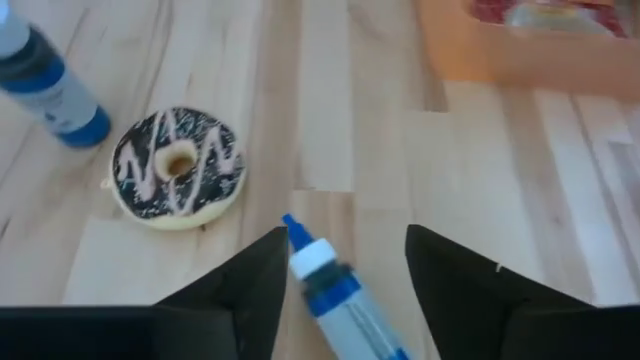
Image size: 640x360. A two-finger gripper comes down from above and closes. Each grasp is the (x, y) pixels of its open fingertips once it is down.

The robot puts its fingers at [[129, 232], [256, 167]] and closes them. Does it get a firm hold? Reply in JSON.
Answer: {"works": true}

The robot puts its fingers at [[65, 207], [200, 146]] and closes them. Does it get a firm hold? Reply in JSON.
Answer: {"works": false, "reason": "finger_hits_object"}

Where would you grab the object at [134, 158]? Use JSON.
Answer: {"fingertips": [[120, 210], [244, 146]]}

